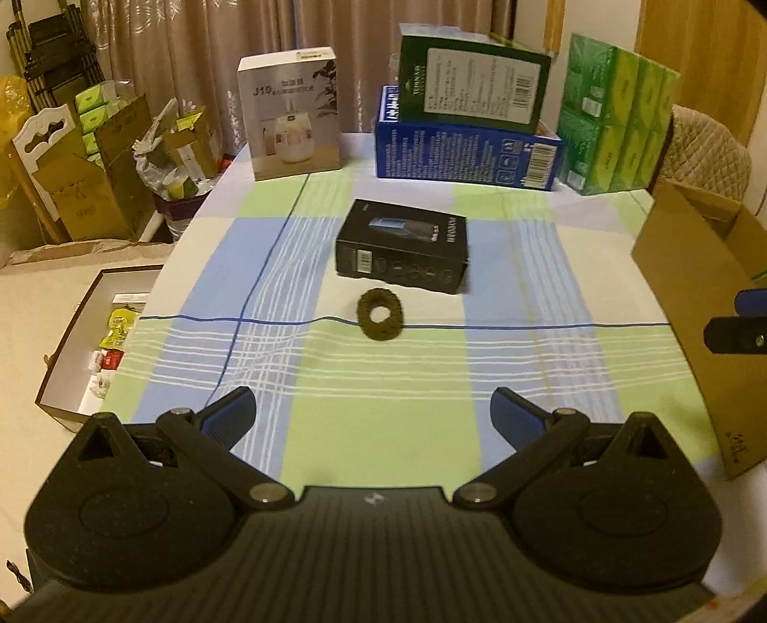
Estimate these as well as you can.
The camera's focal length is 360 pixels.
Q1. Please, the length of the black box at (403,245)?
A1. Roughly 12.5 cm at its longest.

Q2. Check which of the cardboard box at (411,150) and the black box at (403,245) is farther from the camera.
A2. The farther one is the cardboard box.

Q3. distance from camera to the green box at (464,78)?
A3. I'd estimate 38.8 cm.

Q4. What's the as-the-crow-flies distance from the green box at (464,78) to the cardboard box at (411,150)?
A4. Approximately 12.9 cm.

